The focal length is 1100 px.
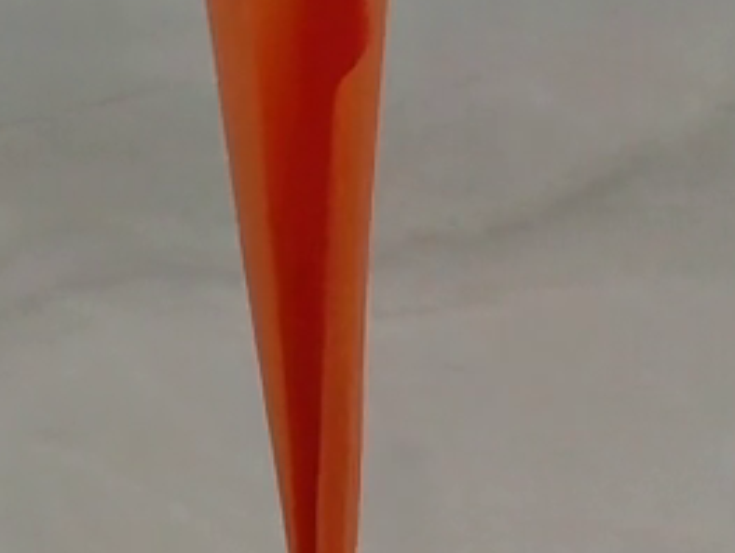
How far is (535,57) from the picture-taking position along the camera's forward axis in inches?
11.07

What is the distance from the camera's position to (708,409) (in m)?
0.264

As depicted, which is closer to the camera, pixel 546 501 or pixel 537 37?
pixel 546 501

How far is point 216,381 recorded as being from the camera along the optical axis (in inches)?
10.46

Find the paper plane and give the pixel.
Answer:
(317, 275)

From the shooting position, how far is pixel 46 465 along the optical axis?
262mm

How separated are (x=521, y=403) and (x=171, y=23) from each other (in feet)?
0.424

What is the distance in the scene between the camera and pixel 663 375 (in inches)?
10.47

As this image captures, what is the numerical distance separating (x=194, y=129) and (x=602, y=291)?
0.355 feet

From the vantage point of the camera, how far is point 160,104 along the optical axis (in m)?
0.279

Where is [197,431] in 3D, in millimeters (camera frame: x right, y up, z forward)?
(-41, -38, 263)

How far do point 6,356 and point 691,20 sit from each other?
18.9 cm

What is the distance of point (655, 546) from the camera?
25.8cm

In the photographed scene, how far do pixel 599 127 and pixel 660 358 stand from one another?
0.193ft

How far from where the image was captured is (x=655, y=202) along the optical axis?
274 millimetres

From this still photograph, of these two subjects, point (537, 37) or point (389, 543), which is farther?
point (537, 37)

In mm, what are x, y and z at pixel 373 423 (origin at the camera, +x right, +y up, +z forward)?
(1, -36, 264)
